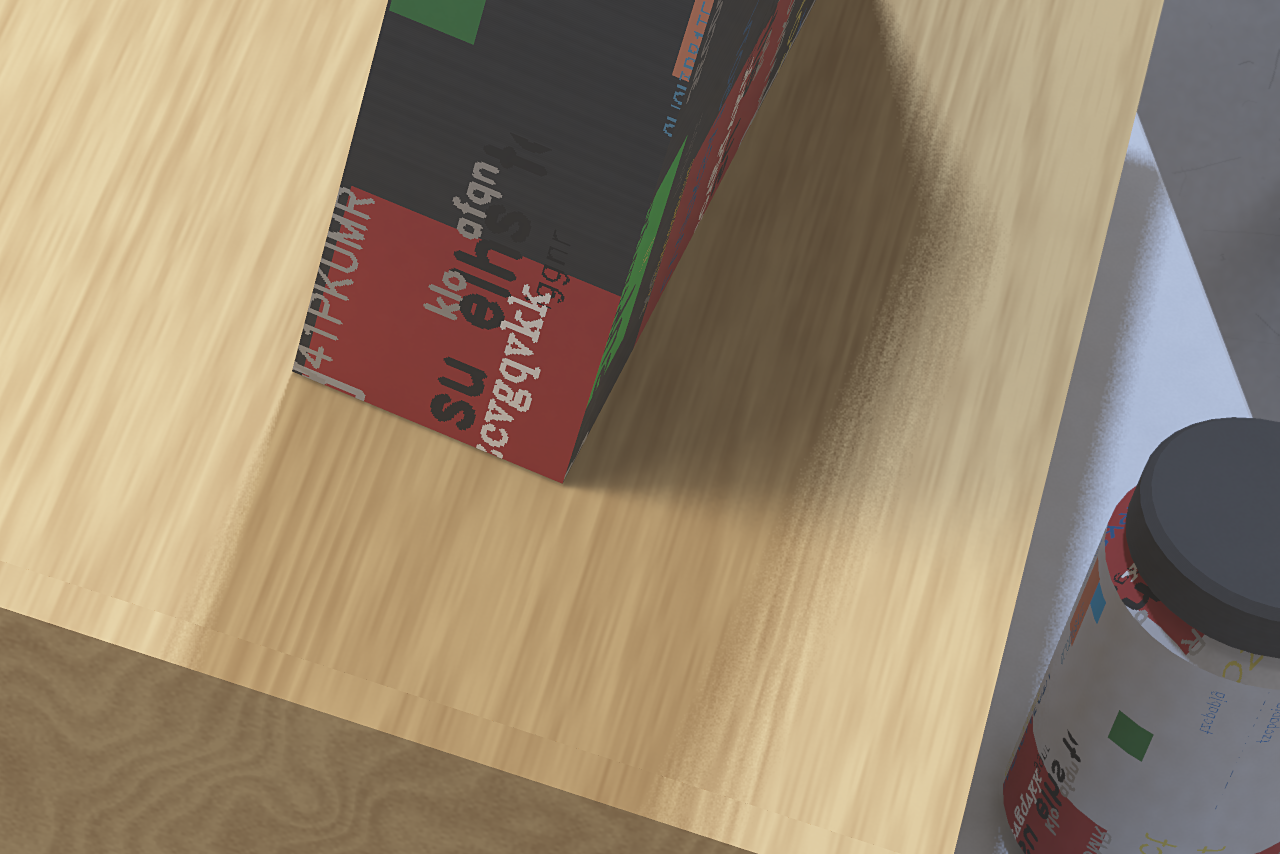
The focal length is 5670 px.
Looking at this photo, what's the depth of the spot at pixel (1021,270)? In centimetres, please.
111.1 centimetres.
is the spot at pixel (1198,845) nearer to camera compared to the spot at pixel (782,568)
No.
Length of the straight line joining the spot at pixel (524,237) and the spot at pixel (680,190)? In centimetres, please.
4.2 centimetres.
